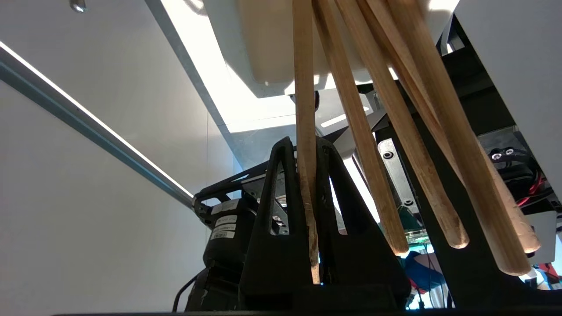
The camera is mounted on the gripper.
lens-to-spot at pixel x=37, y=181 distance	29.8 cm
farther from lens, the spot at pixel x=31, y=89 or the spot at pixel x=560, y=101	The spot at pixel x=31, y=89
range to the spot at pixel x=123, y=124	47.2 cm
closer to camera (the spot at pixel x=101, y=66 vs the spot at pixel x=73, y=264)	The spot at pixel x=73, y=264
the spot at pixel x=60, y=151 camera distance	33.6 cm
